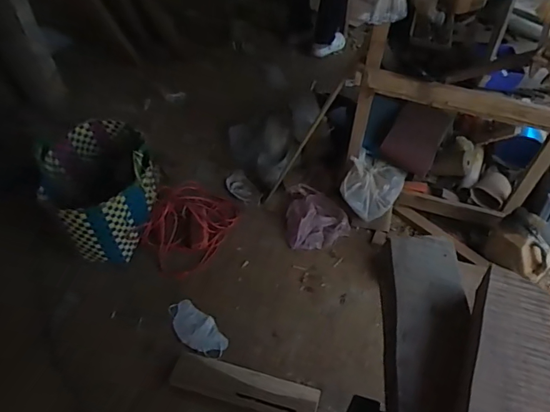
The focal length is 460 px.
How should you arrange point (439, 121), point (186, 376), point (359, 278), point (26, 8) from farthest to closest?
point (26, 8)
point (439, 121)
point (359, 278)
point (186, 376)

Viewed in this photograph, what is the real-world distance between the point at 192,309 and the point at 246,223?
0.400m

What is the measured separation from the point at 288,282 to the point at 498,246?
779mm

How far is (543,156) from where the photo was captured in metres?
1.479

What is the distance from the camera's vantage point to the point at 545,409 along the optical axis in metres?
0.593

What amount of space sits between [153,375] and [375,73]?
1.184m

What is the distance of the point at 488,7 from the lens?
166.5 cm

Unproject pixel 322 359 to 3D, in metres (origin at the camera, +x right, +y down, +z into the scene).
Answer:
(0.161, 0.518, 1.534)

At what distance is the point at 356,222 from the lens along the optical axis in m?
1.843

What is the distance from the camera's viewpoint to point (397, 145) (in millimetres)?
2116

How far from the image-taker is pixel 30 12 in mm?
2336

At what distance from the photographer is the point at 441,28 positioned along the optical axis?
66.39 inches

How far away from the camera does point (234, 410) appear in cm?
139.6

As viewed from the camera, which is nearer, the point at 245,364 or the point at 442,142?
the point at 245,364

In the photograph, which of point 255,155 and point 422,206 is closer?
point 422,206

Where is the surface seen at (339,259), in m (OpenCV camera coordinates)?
(0.251, 0.210, 1.768)

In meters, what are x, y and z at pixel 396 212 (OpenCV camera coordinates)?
(0.495, 0.027, 1.831)

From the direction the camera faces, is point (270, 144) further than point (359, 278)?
Yes

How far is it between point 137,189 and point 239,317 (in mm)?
577

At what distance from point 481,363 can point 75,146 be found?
1650 millimetres

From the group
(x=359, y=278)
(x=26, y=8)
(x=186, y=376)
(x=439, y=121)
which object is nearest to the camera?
(x=186, y=376)

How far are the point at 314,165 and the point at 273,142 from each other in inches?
9.20

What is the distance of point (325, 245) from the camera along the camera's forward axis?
1.812m
